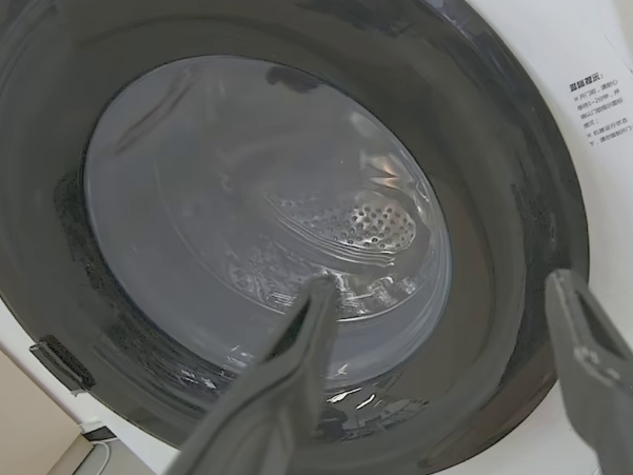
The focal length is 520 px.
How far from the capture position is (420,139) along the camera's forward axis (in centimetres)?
29.6

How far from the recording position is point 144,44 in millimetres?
342

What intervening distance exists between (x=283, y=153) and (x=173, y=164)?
0.090 m

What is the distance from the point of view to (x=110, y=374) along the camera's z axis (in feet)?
1.632

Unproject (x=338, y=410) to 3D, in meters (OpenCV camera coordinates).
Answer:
(0.020, 0.141, 0.435)

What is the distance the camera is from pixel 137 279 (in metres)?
0.478

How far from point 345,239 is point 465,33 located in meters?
0.201

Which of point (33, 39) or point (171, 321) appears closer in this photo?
point (33, 39)

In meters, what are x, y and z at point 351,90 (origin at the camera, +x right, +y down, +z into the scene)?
(0.020, -0.086, 0.300)

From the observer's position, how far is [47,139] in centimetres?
40.4

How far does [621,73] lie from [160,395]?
44.9 centimetres

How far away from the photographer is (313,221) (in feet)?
1.367

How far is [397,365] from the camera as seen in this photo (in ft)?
1.342

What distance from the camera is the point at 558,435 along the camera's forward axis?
41.1 centimetres

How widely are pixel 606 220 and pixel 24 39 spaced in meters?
0.386

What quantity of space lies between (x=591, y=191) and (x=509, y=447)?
252 millimetres

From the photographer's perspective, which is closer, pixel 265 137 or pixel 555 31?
pixel 555 31

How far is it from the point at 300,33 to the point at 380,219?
154 mm

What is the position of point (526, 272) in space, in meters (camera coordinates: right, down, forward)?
(0.132, 0.023, 0.309)

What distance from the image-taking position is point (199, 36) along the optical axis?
1.058 ft

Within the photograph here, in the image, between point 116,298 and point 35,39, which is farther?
point 116,298
